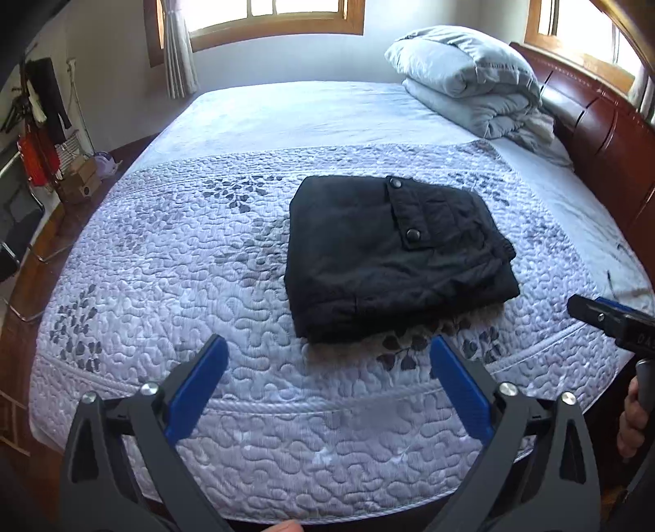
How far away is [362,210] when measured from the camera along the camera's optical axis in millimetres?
326

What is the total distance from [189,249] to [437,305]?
0.40 meters

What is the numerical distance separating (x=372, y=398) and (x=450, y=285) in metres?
0.16

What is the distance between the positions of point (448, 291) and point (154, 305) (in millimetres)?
411

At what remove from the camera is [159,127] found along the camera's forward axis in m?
1.58

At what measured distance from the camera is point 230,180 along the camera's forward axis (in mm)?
531

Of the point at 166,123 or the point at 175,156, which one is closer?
the point at 175,156

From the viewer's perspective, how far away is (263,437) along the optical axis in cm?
22.9

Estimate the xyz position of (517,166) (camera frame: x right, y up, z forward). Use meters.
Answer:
(0.649, 0.353, 0.637)

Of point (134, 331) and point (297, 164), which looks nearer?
point (134, 331)

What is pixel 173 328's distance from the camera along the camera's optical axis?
0.30 m

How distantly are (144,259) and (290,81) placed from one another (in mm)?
1837

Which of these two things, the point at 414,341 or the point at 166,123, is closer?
the point at 414,341

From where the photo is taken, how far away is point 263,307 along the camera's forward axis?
1.077 feet

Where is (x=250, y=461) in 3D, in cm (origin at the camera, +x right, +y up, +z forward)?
(-8.7, -21.4, 20.9)

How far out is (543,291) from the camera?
0.34 metres

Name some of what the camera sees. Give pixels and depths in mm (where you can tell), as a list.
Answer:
- dark wooden headboard [593, 119]
- pale quilted cover [163, 253]: 383 mm

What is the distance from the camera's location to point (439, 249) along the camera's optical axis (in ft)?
1.02
